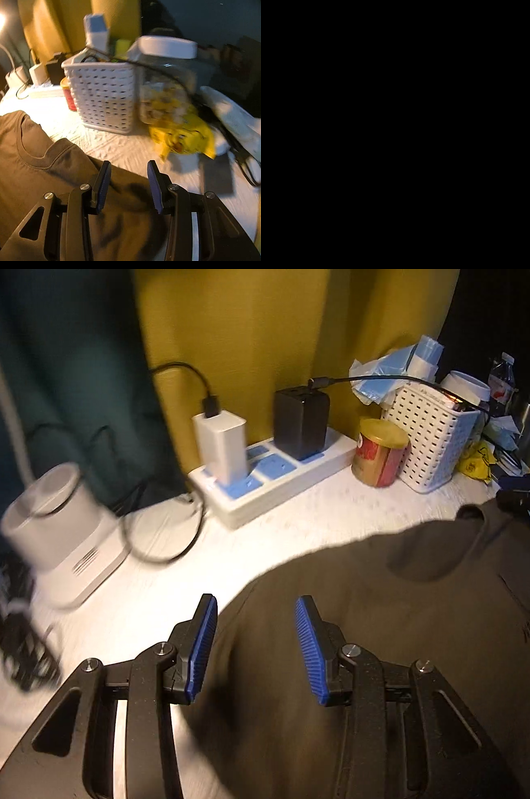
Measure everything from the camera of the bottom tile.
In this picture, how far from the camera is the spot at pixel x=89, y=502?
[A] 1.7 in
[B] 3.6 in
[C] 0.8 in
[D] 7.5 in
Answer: [D] 7.5 in
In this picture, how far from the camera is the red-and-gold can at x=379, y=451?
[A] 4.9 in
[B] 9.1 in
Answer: [B] 9.1 in
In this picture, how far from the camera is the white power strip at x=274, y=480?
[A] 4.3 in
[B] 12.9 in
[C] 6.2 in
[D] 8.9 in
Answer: [D] 8.9 in
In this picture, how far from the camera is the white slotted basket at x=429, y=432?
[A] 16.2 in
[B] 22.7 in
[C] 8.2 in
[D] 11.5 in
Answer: [C] 8.2 in
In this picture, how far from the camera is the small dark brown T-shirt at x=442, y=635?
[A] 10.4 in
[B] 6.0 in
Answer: [B] 6.0 in
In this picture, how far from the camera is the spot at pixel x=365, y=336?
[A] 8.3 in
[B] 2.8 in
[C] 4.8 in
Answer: [A] 8.3 in
